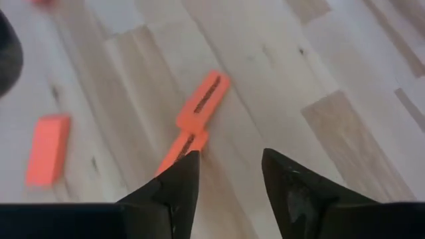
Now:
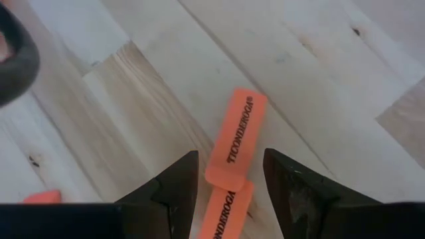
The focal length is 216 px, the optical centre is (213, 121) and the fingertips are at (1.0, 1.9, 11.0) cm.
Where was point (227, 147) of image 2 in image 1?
[196, 103]
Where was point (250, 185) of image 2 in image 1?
[206, 133]
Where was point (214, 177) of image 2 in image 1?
[183, 121]
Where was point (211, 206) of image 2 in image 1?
[177, 142]
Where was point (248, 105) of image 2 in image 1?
[217, 81]
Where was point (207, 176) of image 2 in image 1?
[177, 121]
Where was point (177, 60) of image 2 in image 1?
[175, 43]
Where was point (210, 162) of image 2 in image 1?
[181, 112]
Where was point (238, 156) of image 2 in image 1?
[201, 110]
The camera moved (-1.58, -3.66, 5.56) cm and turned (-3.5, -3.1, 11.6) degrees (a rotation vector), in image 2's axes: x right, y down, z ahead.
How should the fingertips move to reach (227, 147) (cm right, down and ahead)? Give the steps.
In image 1: (196, 103)
Lens distortion: small
Corrected for the turn = (196, 103) rotated by (3.5, 3.1, -11.6) degrees = (203, 92)
Parallax in y = 92 - 147 = -55 px
Pixels from centre = 92 - 121 = -29 px
Depth = (focal length * move down - pixels from centre * move ahead) / parallax = (216 * (-3.66) - (-29) * 5.56) / (-55) = (-790.56 - (-161.24)) / (-55) = -629.32 / (-55) = 11.4 cm
Right of the camera = (x - centre x) * depth / focal length = (227 - 213) * 11.4 / 216 = 0.7 cm
Down from the camera = (y - centre y) * depth / focal length = (147 - 121) * 11.4 / 216 = 1.4 cm
Offset = (right, down, depth) - fingertips = (0.7, 1.4, 11.4) - (1.0, 1.9, 11.0) = (-0.3, -0.5, 0.4) cm
Between the fingers? maybe
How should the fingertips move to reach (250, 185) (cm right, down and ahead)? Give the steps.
In image 1: (206, 133)
Lens distortion: small
Corrected for the turn = (206, 133) rotated by (3.5, 3.1, -11.6) degrees = (219, 120)
Parallax in y = 120 - 185 = -65 px
Pixels from centre = 120 - 121 = -1 px
Depth = (focal length * move down - pixels from centre * move ahead) / parallax = (216 * (-3.66) - (-1) * 5.56) / (-65) = (-790.56 - (-5.56)) / (-65) = -785 / (-65) = 12.1 cm
Right of the camera = (x - centre x) * depth / focal length = (250 - 213) * 12.1 / 216 = 2.1 cm
Down from the camera = (y - centre y) * depth / focal length = (185 - 121) * 12.1 / 216 = 3.6 cm
Offset = (right, down, depth) - fingertips = (2.1, 3.6, 12.1) - (1.0, 1.9, 11.0) = (1.1, 1.7, 1.1) cm
Between the fingers? no
